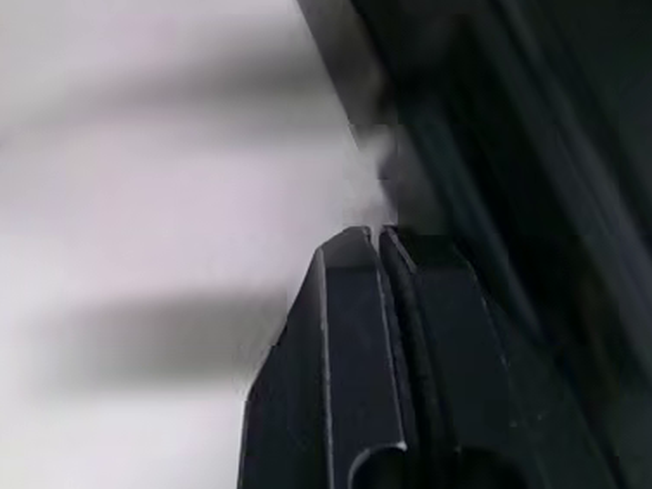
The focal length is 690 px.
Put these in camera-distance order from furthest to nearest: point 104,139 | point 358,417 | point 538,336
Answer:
point 104,139 > point 538,336 > point 358,417

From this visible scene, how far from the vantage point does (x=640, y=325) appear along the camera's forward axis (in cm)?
8.3

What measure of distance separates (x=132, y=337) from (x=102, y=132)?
36 mm

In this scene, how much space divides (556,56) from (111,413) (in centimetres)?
8.5

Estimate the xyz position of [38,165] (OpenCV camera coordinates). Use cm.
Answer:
(-5.0, -1.4, 11.6)

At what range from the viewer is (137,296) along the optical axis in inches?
4.41

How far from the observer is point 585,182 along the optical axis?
3.40 inches

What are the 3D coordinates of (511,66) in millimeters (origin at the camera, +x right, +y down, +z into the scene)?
(25, -24, 92)

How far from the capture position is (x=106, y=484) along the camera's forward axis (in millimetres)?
106

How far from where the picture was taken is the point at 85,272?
4.42 inches

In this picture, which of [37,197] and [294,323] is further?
[37,197]

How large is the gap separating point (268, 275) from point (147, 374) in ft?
0.082

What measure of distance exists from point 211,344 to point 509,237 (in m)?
0.050

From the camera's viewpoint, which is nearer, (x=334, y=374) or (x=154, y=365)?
(x=334, y=374)

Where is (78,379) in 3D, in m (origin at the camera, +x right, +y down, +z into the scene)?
(-0.040, 0.022, 0.109)

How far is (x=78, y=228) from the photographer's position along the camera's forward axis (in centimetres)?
11.4

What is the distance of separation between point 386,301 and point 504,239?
22mm

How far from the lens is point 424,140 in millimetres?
96

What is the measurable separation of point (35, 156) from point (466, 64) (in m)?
0.074

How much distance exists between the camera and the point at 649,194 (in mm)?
87

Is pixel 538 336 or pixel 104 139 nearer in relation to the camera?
pixel 538 336

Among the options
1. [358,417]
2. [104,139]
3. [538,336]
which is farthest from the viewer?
[104,139]

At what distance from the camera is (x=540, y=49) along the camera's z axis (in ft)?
0.305
